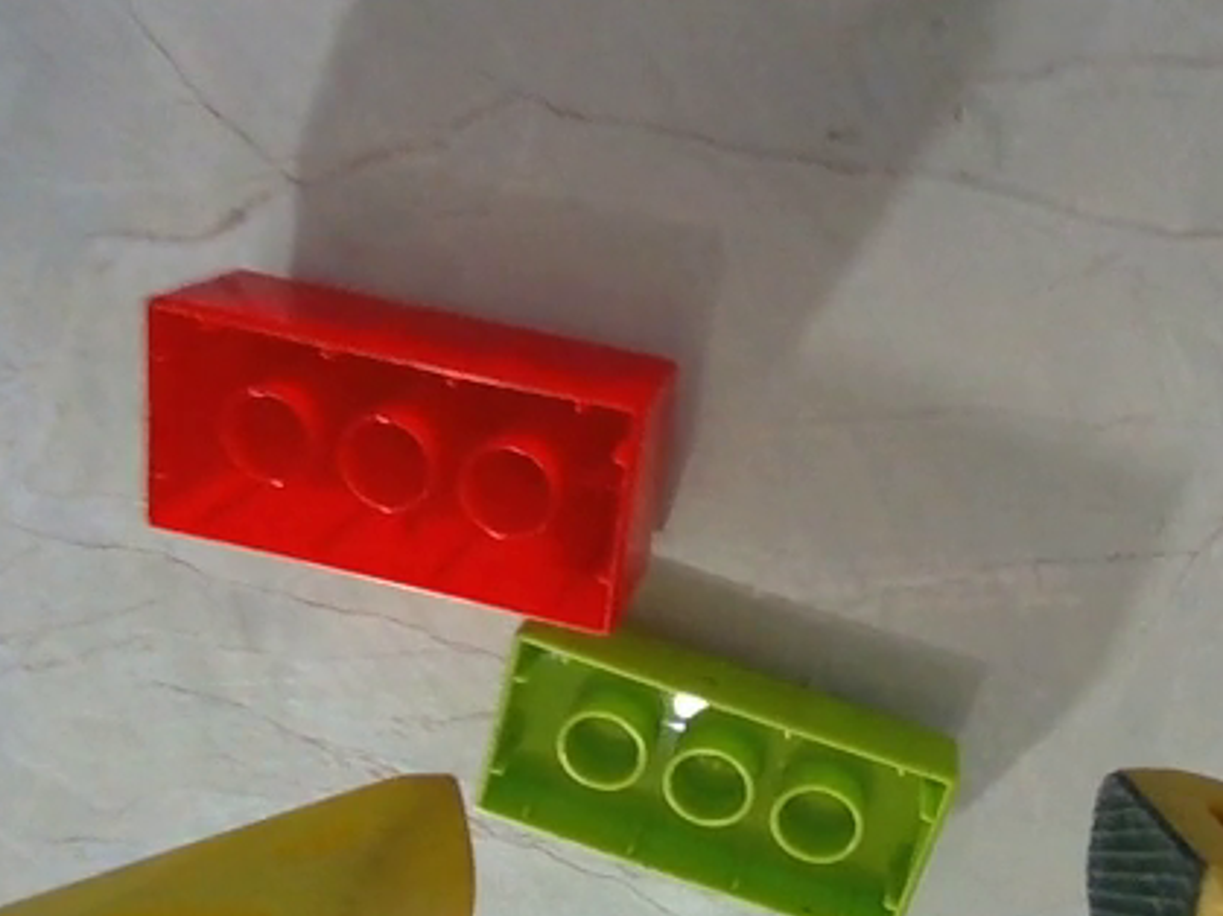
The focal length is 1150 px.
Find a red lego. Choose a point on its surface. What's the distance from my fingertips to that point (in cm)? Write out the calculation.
Where the fingertips would meet: pixel (784, 835), depth ≈ 9.3 cm
Red lego: pixel (366, 436), depth ≈ 14.3 cm
Forward = object depth - fingertip depth = 14.3 - 9.3 = 5.0 cm
Right of the fingertips ≈ -5.2 cm
Down from the fingertips ≈ -3.1 cm
Total distance = sqrt(forward^2 + right^2 + down^2) = sqrt(5.0^2 + (-5.2)^2 + (-3.1)^2) = 7.9 cm
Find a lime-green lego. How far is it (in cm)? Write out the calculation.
Location: (678, 762)
Edges: (502, 704), (929, 846)
Size in pixels = sqrt((929 - 502)^2 + (846 - 704)^2) = 450 px
Actual size ≈ 6.3 cm
Depth = focal length * actual size / size in pixels = 1150 * 6.3 / 450 = 16.1 cm
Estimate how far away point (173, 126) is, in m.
0.157
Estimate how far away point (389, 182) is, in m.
0.155
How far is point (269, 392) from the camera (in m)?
0.142
